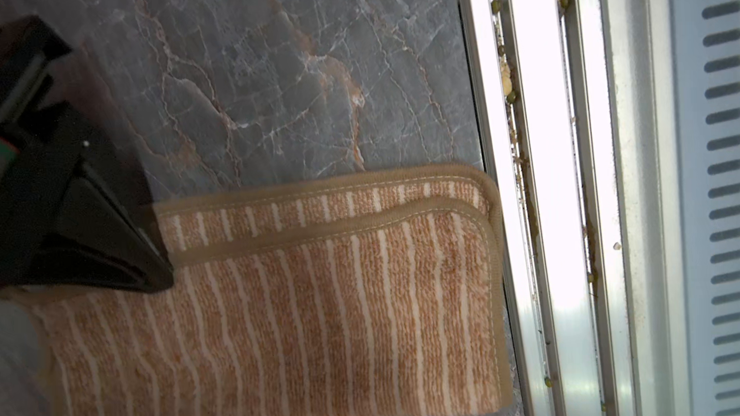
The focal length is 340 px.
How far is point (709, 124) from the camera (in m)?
0.16
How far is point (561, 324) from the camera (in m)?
0.19
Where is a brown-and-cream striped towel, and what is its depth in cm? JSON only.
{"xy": [327, 316], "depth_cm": 18.8}
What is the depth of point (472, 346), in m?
0.19
